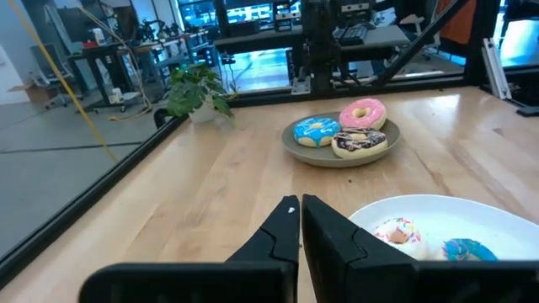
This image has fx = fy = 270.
Give the depth of the tiny brown donut near [356, 142] relative to the camera. In m, please. Digits only.
=> 0.42
Hey, how wide's the tiny blue donut near [315, 130] in m? Digits only.
=> 0.08
camera to the tiny blue donut near [315, 130] distance pls
In m, please. Digits only.
=> 0.49
I'd like the distance from the camera to the pink frosted donut near [364, 114]. In m, please. Digits only.
=> 0.52
